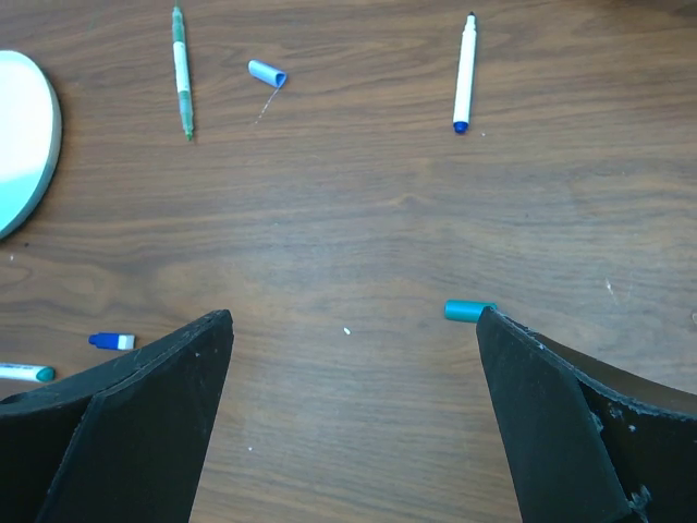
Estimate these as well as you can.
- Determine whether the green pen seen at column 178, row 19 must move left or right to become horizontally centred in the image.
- Right.
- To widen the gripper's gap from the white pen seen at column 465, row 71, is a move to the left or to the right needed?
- Left.
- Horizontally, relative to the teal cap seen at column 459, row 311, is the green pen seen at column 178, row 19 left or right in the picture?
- Left.
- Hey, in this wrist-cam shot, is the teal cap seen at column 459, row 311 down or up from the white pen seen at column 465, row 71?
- Down.
